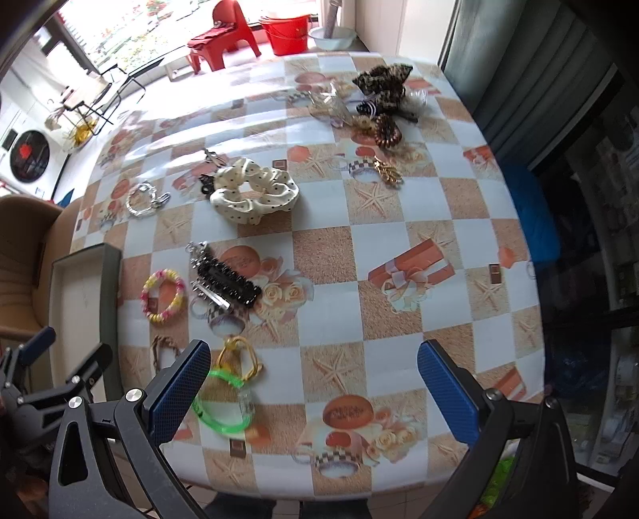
Depth of the leopard scrunchie at (383, 90) from the viewer? Report lengths in centimeters. -> around 28.5 centimeters
how far apart the leopard scrunchie at (383, 90) and the point at (358, 289)
Report lengths in centimeters. -> around 30.1 centimeters
how far is it the point at (504, 144) to the point at (488, 368)
Report lengths in centimeters. -> around 55.1 centimeters
Determine the additional camera distance of the point at (127, 230) over the point at (358, 289). Report lengths in centimeters. -> around 4.2 centimeters
Which is the more distant of the point at (348, 73) and the point at (219, 340)? -> the point at (348, 73)
Let me know how far beyond the point at (393, 405) the point at (504, 144) sits along the viewing direction. Report lengths in centimeters. -> around 18.8 centimeters
From the camera's point of view, is the point at (488, 368) more than 10 centimeters away? (yes/no) -> yes
What is the direct line distance between the point at (127, 230) and the point at (393, 405)? Report lengths in centimeters. -> around 43.4 centimeters
